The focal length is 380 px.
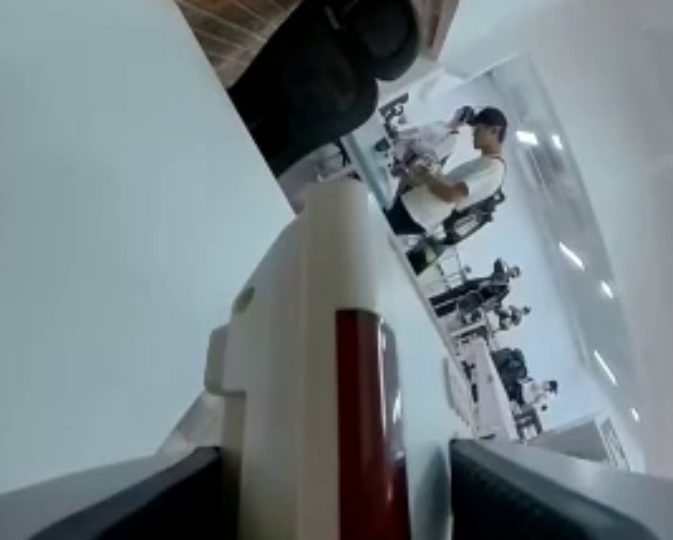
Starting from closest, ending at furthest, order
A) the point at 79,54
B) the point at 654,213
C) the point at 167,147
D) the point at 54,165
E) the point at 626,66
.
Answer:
the point at 54,165
the point at 79,54
the point at 167,147
the point at 626,66
the point at 654,213

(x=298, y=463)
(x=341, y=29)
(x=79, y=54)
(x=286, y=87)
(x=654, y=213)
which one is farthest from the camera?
(x=654, y=213)

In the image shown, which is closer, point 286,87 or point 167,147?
point 167,147

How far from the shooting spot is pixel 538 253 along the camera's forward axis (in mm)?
4628

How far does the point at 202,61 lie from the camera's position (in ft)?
2.18

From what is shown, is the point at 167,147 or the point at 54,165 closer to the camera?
the point at 54,165

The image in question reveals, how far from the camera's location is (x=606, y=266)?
122.65 inches

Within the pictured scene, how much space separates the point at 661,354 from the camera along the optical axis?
10.211ft

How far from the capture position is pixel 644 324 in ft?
10.10

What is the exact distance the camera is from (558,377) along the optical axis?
481.3 cm

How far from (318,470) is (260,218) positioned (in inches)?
23.14

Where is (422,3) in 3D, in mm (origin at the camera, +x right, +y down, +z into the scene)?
(386, -1188, 1478)

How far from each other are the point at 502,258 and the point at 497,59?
2810 mm

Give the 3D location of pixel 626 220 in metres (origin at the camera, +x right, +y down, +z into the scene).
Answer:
(2.478, -0.410, 2.808)

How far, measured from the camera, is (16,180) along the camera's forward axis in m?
0.26

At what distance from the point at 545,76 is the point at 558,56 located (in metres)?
0.19

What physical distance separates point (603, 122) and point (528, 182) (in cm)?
181.2

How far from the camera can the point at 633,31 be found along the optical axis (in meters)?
2.21

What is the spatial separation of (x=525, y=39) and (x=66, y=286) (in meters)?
3.32

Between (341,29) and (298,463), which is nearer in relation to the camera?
(298,463)

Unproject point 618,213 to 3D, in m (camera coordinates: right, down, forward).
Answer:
(2.396, -0.472, 2.806)

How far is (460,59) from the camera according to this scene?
2.76m

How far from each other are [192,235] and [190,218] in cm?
2.6
